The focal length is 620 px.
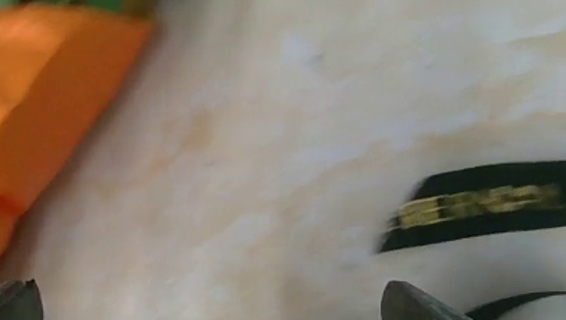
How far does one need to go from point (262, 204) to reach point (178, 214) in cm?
3.9

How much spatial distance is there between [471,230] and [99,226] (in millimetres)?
159

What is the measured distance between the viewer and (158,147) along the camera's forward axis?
274 millimetres

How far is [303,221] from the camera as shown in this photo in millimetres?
242

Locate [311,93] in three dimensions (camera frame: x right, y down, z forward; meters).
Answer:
(0.010, -0.026, 0.253)

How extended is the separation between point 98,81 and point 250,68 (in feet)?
0.208

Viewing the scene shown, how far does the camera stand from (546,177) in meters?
0.215

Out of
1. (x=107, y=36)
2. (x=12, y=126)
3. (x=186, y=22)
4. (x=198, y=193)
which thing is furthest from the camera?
(x=186, y=22)

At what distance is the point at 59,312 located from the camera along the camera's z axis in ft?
0.902

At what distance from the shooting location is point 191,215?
0.855 ft

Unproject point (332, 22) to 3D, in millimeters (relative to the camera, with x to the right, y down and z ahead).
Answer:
(19, -55, 256)

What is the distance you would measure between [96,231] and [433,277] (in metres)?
0.149

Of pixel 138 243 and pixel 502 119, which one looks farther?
pixel 138 243

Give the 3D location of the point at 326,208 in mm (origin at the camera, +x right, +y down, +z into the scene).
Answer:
(16, 19, 240)

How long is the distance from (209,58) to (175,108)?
0.086 feet

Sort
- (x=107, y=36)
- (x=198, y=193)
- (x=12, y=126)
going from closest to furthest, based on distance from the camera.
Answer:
(x=12, y=126)
(x=107, y=36)
(x=198, y=193)

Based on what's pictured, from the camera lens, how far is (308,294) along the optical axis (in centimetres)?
23.5

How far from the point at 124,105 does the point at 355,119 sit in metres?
0.110

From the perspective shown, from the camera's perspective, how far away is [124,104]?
28.6 centimetres

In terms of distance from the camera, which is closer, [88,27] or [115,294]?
[88,27]

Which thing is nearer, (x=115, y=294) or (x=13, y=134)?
(x=13, y=134)

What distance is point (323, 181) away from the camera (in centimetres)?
24.3

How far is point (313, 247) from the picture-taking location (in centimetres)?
23.8
